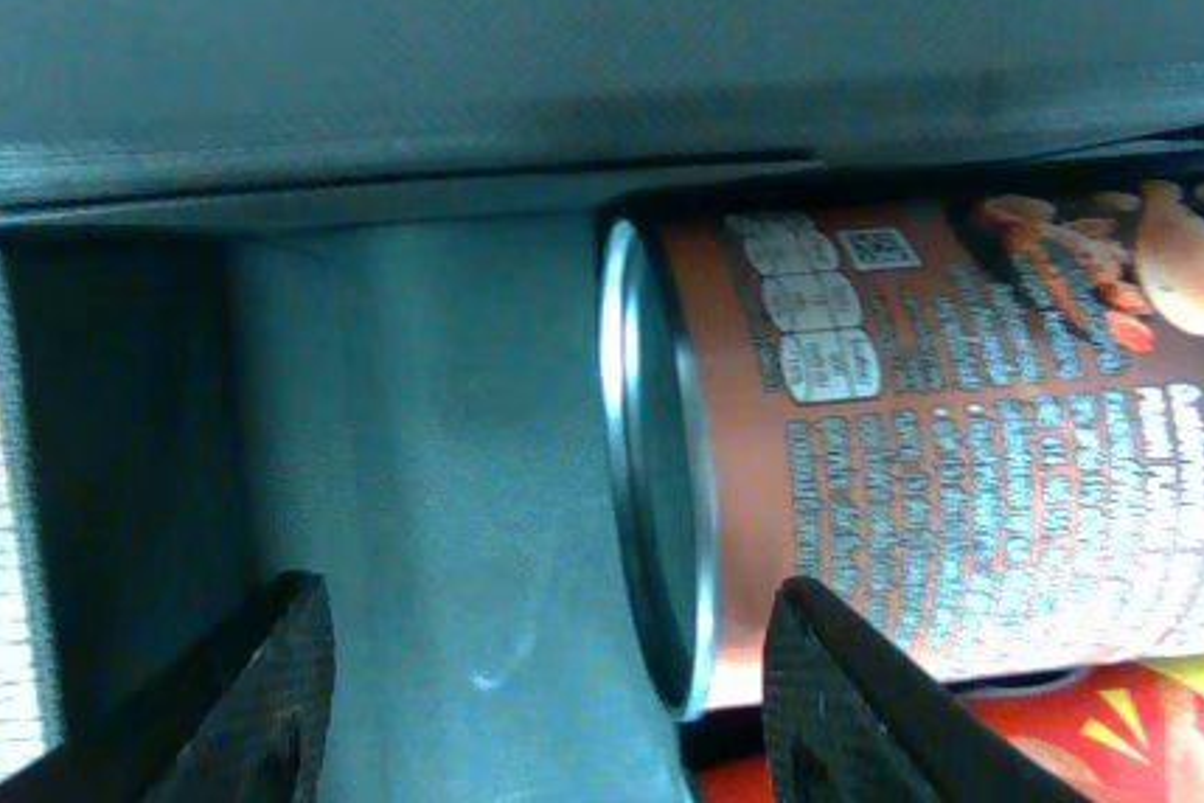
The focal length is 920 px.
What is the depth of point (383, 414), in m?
0.16
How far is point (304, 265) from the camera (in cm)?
15.8
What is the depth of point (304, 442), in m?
0.16
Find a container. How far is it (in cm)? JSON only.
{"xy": [1031, 411], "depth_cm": 9.8}
